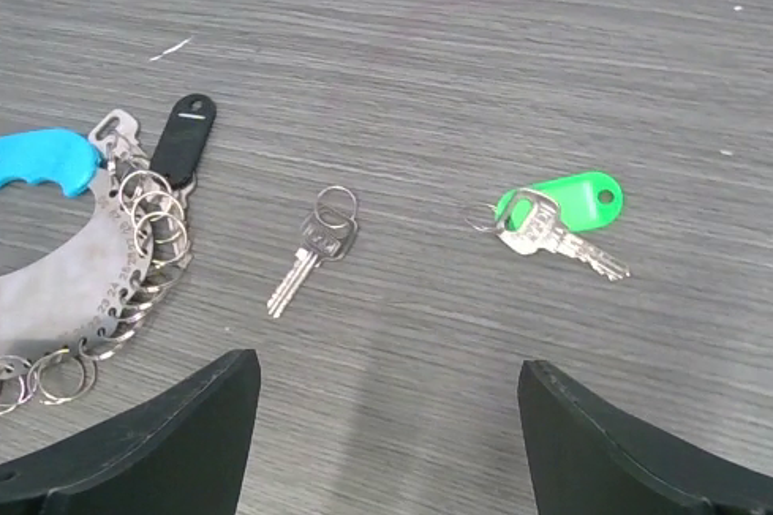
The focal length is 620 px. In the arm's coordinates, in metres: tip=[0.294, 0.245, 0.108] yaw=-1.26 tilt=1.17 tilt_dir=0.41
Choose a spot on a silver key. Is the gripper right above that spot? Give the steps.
Silver key: pixel (542, 231)
Spot straight below the gripper: (442, 416)
Error right in the picture ≈ 0.041 m
Error up in the picture ≈ 0.070 m
Picture right, in the arm's axes = (cos(yaw), sin(yaw)) = (cos(-1.26), sin(-1.26)) = (0.306, -0.952)
Picture up, in the arm's axes = (-sin(yaw), cos(yaw)) = (0.952, 0.306)
Move = error right × picture right + error up × picture up = 0.041 × (0.306, -0.952) + 0.070 × (0.952, 0.306) = (0.079, -0.018) m
New position = tip + move = (0.294, 0.245) + (0.079, -0.018) = (0.373, 0.227) m
Length of the move = √(0.079² + (-0.018)²) = 0.081 m
Lined up (within 0.02 m)? 0.081 ≥ 0.02, so no
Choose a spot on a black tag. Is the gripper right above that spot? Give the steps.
Black tag: pixel (188, 128)
Spot straight below the gripper: (442, 416)
Error right in the picture ≈ -0.114 m
Error up in the picture ≈ 0.132 m
Picture right, in the arm's axes = (cos(yaw), sin(yaw)) = (cos(-1.26), sin(-1.26)) = (0.306, -0.952)
Picture up, in the arm's axes = (-sin(yaw), cos(yaw)) = (0.952, 0.306)
Move = error right × picture right + error up × picture up = -0.114 × (0.306, -0.952) + 0.132 × (0.952, 0.306) = (0.091, 0.149) m
New position = tip + move = (0.294, 0.245) + (0.091, 0.149) = (0.385, 0.394) m
Length of the move = √(0.091² + 0.149²) = 0.175 m
Lined up (within 0.02 m)? 0.175 ≥ 0.02, so no
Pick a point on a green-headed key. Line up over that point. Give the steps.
Green-headed key: pixel (588, 196)
Spot straight below the gripper: (442, 416)
Error right in the picture ≈ 0.059 m
Error up in the picture ≈ 0.083 m
Picture right, in the arm's axes = (cos(yaw), sin(yaw)) = (cos(-1.26), sin(-1.26)) = (0.306, -0.952)
Picture up, in the arm's axes = (-sin(yaw), cos(yaw)) = (0.952, 0.306)
Move = error right × picture right + error up × picture up = 0.059 × (0.306, -0.952) + 0.083 × (0.952, 0.306) = (0.097, -0.031) m
New position = tip + move = (0.294, 0.245) + (0.097, -0.031) = (0.391, 0.214) m
Length of the move = √(0.097² + (-0.031)²) = 0.102 m
Already lined up (within 0.02 m)? 0.102 ≥ 0.02, so no
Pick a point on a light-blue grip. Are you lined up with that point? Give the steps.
Light-blue grip: pixel (62, 157)
Spot straight below the gripper: (442, 416)
Error right in the picture ≈ -0.177 m
Error up in the picture ≈ 0.123 m
Picture right, in the arm's axes = (cos(yaw), sin(yaw)) = (cos(-1.26), sin(-1.26)) = (0.306, -0.952)
Picture up, in the arm's axes = (-sin(yaw), cos(yaw)) = (0.952, 0.306)
Move = error right × picture right + error up × picture up = -0.177 × (0.306, -0.952) + 0.123 × (0.952, 0.306) = (0.063, 0.206) m
New position = tip + move = (0.294, 0.245) + (0.063, 0.206) = (0.357, 0.451) m
Length of the move = √(0.063² + 0.206²) = 0.215 m
Lined up (within 0.02 m)? 0.215 ≥ 0.02, so no
